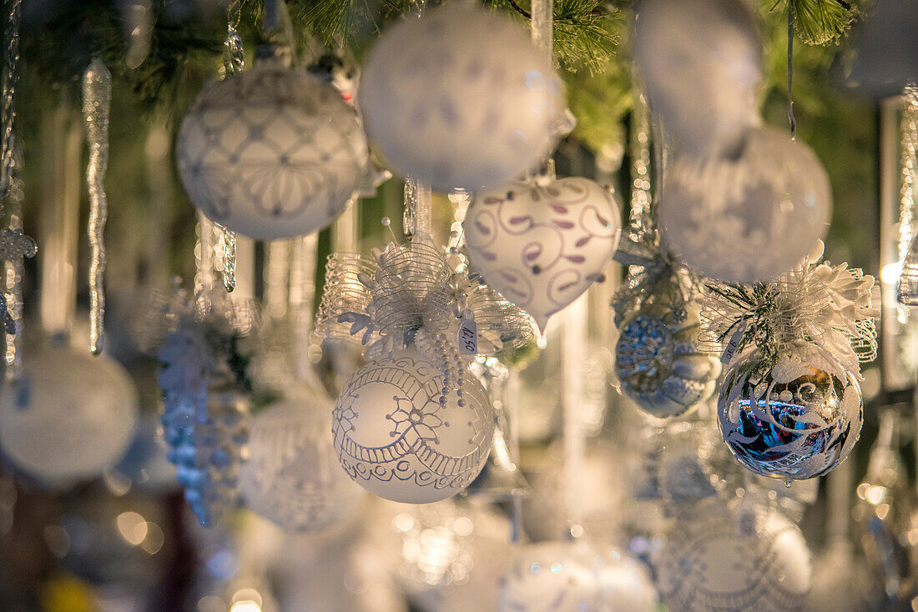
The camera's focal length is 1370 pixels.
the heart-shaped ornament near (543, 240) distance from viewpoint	63cm
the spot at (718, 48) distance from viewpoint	57cm
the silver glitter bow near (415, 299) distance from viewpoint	69cm
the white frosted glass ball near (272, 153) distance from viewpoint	61cm
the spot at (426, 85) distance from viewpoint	56cm
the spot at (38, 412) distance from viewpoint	89cm
